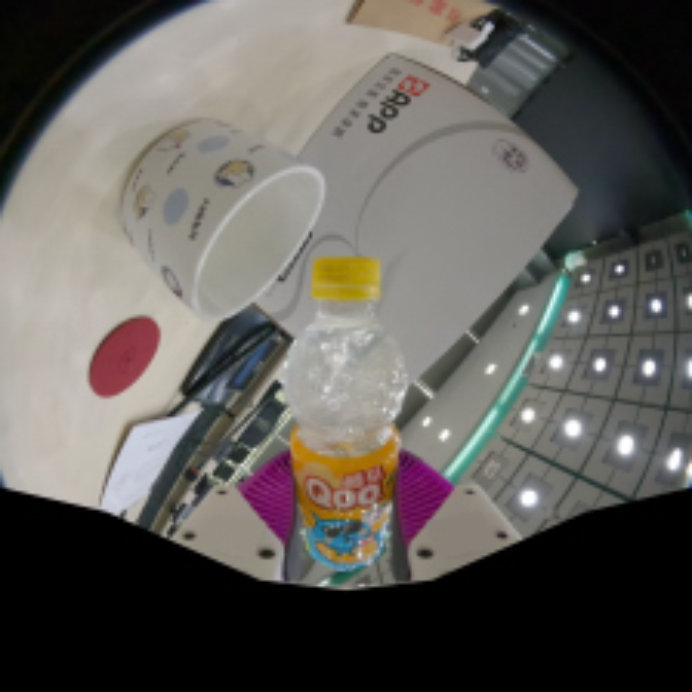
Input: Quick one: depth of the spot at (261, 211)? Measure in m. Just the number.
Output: 0.150
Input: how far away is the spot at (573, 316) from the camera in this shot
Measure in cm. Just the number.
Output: 257.0
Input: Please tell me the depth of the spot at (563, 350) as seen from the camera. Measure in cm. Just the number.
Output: 245.1
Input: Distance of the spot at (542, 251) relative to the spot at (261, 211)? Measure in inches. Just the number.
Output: 185.1
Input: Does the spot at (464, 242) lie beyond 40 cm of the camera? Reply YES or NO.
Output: NO
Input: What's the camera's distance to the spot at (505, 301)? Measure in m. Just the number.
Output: 4.729
